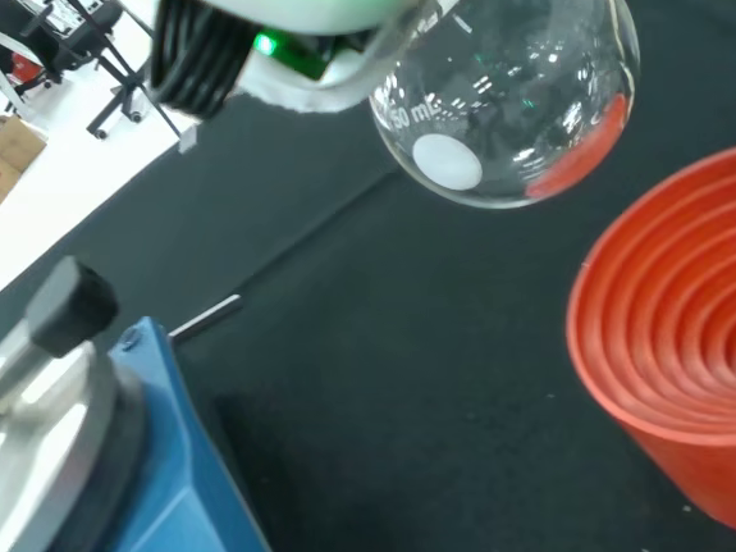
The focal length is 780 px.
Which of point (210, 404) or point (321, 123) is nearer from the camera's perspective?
point (210, 404)

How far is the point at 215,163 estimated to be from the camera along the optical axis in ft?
2.14

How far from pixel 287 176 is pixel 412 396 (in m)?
0.26

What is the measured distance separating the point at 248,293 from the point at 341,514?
193 millimetres

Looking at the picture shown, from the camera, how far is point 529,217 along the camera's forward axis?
13.67 inches

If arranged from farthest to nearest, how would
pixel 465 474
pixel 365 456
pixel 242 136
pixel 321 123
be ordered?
1. pixel 242 136
2. pixel 321 123
3. pixel 365 456
4. pixel 465 474

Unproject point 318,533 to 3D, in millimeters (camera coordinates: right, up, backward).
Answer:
(-19, -100, -306)

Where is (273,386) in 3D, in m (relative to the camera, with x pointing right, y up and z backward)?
(-0.047, -0.055, -0.391)

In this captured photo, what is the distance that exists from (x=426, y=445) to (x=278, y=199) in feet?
0.89

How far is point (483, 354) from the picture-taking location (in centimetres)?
31.1

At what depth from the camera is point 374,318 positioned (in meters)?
0.37

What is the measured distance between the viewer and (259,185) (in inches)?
22.19

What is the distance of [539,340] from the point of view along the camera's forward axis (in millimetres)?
297

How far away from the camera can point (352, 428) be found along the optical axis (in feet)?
1.09

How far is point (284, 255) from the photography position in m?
0.47

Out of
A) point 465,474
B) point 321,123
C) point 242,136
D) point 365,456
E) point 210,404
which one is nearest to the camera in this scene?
point 465,474

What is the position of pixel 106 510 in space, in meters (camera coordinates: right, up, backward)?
(-0.096, -0.086, -0.292)

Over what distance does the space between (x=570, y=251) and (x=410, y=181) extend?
0.14 m

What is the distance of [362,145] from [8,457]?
28.7cm

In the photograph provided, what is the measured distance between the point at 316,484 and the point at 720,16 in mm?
273

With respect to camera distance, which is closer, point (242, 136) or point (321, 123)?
point (321, 123)

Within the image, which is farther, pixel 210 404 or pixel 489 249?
pixel 210 404

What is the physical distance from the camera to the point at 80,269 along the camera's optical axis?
31.1 centimetres
